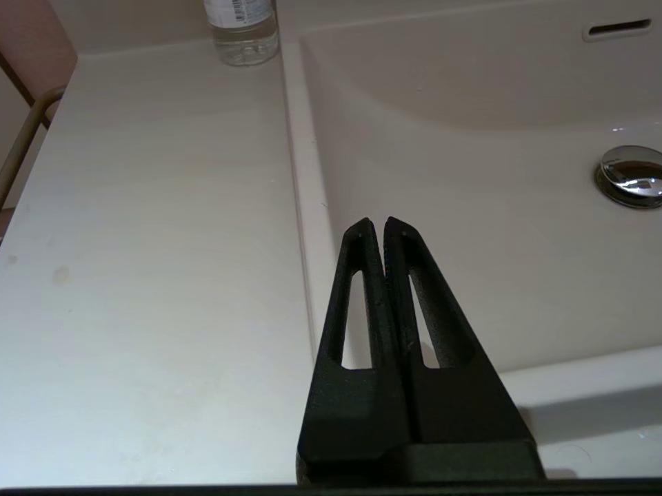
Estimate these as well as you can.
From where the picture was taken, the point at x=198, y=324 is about 11.0 inches away.
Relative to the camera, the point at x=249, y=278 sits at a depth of 11.7 inches.
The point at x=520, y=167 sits 16.8 inches from the camera.
